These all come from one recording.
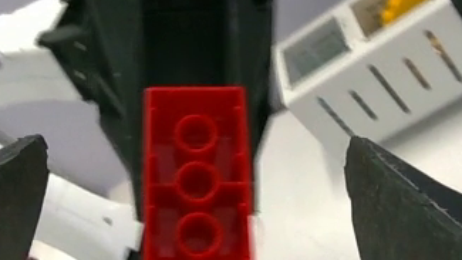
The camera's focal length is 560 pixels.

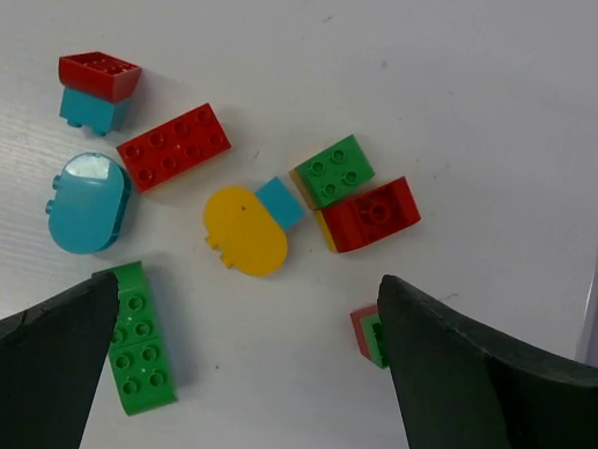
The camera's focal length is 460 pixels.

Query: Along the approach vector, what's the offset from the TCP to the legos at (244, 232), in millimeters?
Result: Approx. 102 mm.
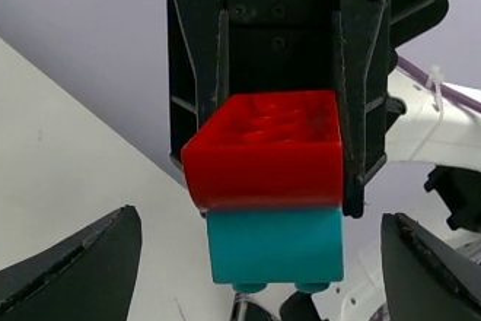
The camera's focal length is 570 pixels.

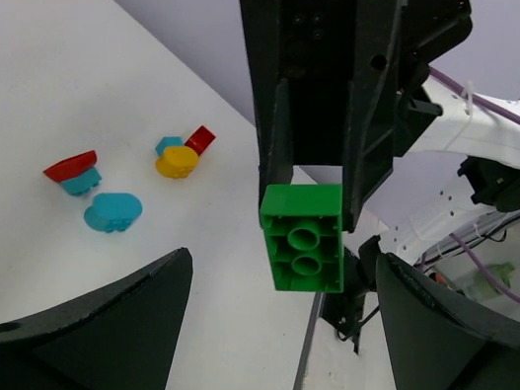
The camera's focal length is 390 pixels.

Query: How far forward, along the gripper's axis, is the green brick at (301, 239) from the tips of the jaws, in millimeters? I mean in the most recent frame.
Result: Approx. 12 mm.
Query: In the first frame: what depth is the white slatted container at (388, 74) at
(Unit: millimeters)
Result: Approx. 557 mm.
